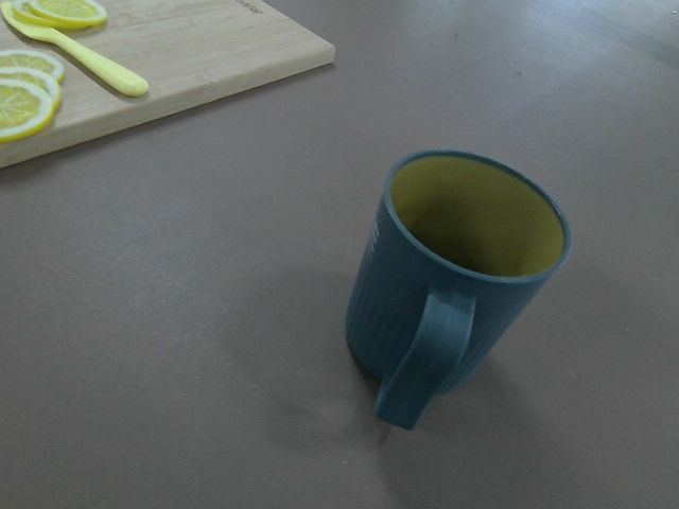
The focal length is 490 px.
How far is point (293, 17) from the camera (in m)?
0.54
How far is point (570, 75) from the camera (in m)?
0.58
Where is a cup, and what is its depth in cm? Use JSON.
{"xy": [456, 276], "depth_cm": 18.0}
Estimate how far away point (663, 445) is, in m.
0.26
